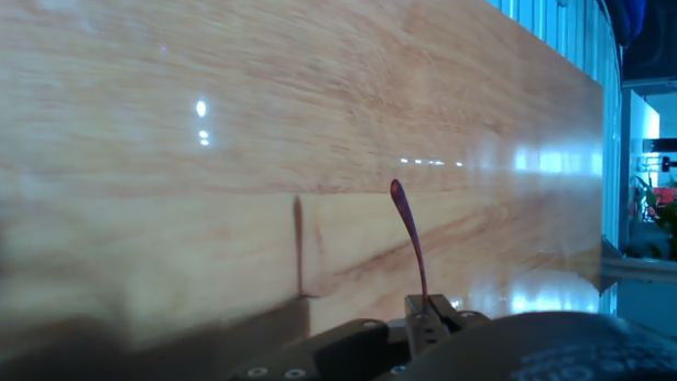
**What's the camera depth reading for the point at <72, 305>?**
0.17 metres

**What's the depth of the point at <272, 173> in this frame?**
0.24 metres

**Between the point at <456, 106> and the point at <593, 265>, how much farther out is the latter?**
0.39 metres

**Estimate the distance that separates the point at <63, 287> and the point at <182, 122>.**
0.07 metres

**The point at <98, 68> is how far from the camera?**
0.17 metres

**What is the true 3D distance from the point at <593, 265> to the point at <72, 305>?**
0.79 metres

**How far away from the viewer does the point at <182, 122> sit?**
0.20 metres

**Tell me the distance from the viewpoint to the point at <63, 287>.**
0.16 metres

